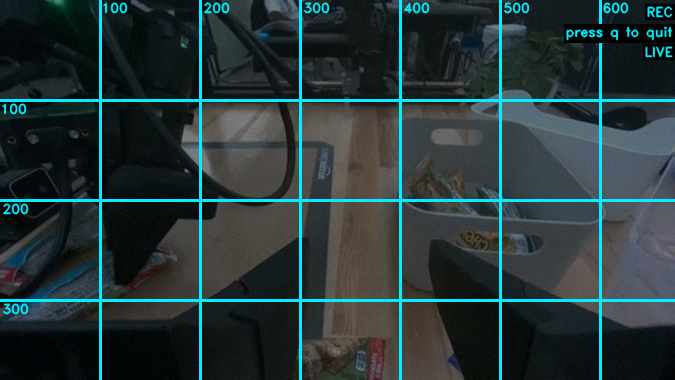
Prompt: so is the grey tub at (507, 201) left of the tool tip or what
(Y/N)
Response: N.

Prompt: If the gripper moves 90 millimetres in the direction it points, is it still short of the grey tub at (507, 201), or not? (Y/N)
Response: Y.

